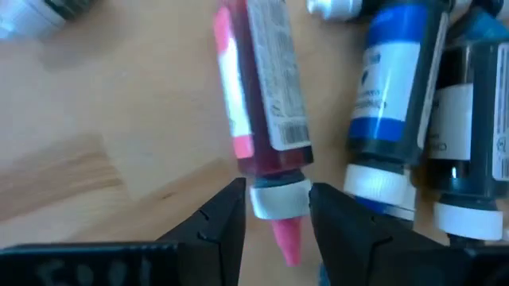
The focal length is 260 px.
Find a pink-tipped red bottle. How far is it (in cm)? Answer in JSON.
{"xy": [269, 130], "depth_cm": 10.5}
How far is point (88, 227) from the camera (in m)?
0.126
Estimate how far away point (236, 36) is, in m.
0.106
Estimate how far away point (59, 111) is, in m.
0.126
